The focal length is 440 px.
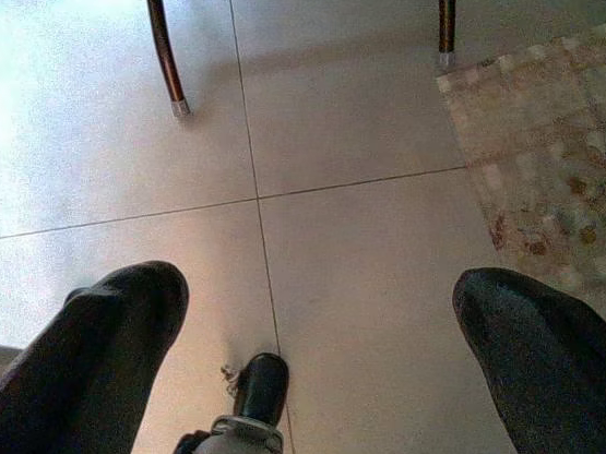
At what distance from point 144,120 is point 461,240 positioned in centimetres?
53.2

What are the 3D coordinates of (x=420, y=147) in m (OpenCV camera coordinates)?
(0.184, -0.123, 0.691)

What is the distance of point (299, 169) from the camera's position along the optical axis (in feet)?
2.244

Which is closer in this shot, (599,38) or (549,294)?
(549,294)

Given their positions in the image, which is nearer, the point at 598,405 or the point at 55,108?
the point at 598,405

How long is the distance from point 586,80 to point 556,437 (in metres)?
0.792

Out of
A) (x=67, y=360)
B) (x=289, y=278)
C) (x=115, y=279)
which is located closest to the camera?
(x=67, y=360)

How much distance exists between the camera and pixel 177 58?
2.322 ft

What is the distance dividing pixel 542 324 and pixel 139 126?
716 millimetres

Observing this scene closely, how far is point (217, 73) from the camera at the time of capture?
702 mm

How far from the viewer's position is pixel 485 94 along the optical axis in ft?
2.297

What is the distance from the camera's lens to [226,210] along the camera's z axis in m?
0.680

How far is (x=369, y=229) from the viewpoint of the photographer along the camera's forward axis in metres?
0.674

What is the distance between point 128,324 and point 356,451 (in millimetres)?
655

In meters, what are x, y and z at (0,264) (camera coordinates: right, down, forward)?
(-0.484, 0.060, 0.684)

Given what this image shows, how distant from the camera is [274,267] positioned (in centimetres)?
66.8

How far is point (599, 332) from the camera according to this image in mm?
70

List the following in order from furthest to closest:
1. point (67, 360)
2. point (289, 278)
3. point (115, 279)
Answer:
1. point (289, 278)
2. point (115, 279)
3. point (67, 360)

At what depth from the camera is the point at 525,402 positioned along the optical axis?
0.254 feet

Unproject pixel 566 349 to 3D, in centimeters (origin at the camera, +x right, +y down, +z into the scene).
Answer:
(4.1, 1.9, 6.9)

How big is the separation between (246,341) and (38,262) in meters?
0.355

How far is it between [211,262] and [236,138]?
0.653 feet

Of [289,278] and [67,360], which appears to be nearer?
[67,360]
